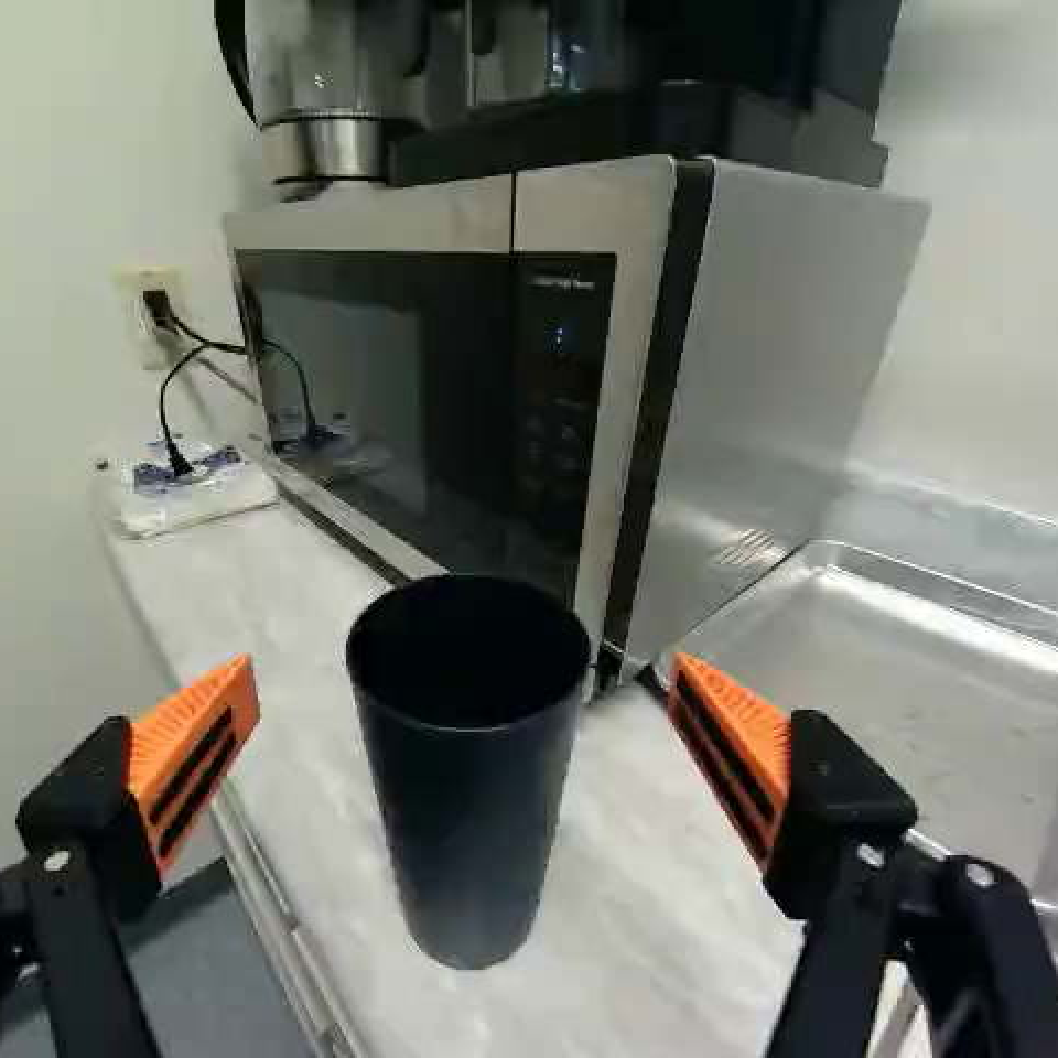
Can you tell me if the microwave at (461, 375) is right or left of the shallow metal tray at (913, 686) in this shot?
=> Left.
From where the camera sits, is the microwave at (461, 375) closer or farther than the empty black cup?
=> Farther.
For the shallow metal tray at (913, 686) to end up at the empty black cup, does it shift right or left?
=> Left.
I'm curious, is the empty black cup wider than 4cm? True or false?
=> True.
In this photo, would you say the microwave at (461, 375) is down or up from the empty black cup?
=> Up.
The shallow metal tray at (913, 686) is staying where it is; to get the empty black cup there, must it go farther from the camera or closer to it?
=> Farther.
